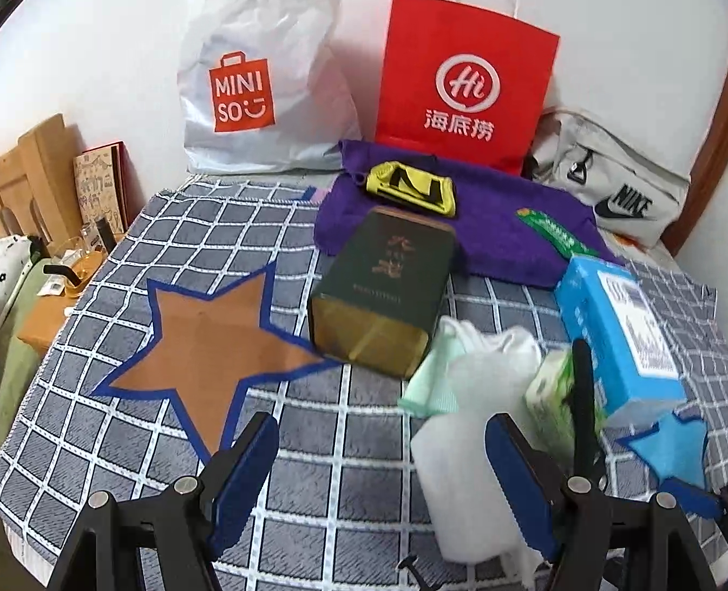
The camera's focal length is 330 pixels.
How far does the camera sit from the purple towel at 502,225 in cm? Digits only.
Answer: 38.9
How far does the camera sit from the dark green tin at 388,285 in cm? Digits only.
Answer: 20.8
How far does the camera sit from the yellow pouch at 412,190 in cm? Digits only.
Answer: 37.0
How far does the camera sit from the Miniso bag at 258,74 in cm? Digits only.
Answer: 30.3
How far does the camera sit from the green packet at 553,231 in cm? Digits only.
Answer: 39.0
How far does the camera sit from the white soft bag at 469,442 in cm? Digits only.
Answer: 14.8
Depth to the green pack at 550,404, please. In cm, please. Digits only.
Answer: 17.2
